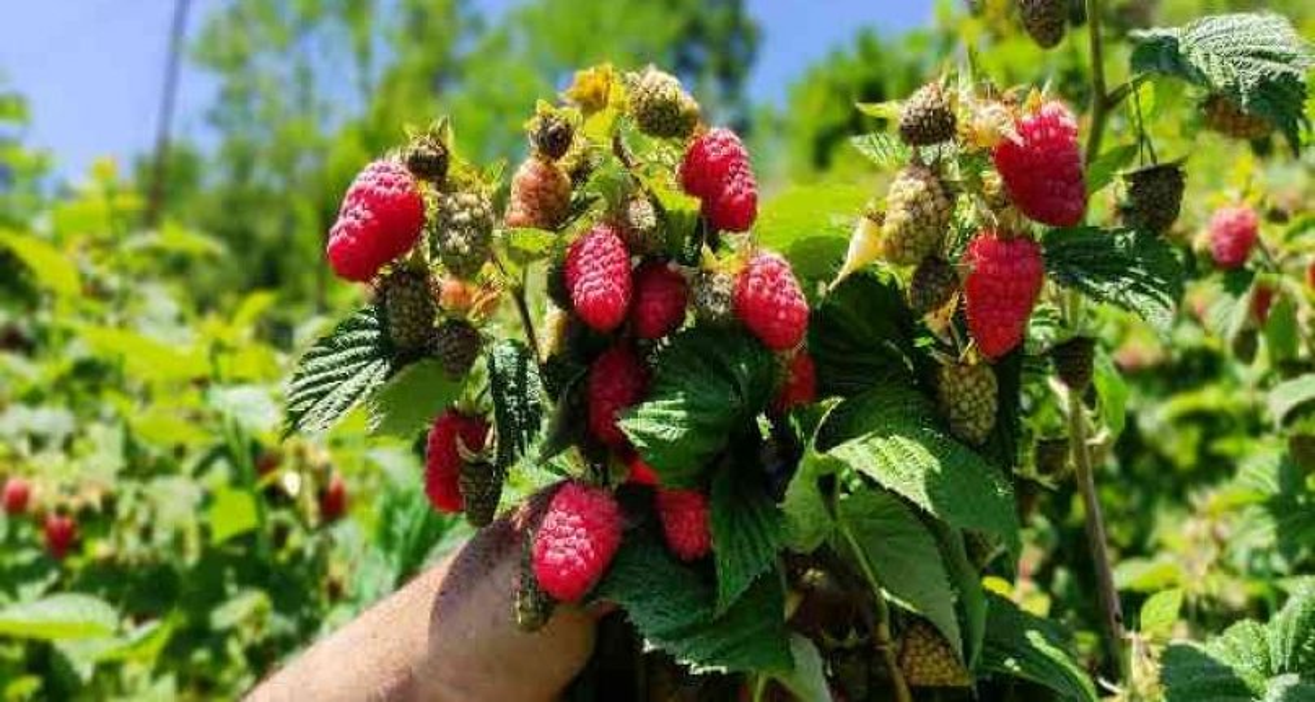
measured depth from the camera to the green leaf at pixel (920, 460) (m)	0.56
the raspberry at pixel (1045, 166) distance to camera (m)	0.56
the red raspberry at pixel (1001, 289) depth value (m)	0.56
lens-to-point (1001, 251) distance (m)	0.56
